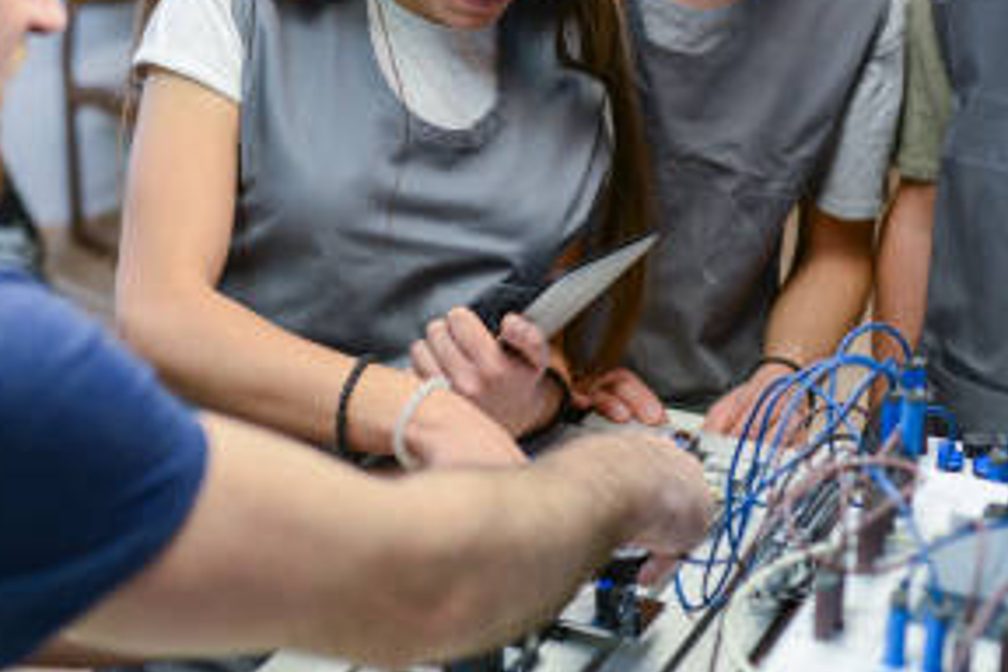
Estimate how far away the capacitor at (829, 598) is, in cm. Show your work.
Edges: (830, 563), (827, 641)
Real span: about 4.3 cm
Span in the image = sqrt((830 - 827)^2 + (641 - 563)^2) = 78 px
Focal length: about 1750 px
Distance from the camera = focal length * real span / span in the image = 1750 * 4.3 / 78 = 96.5 cm
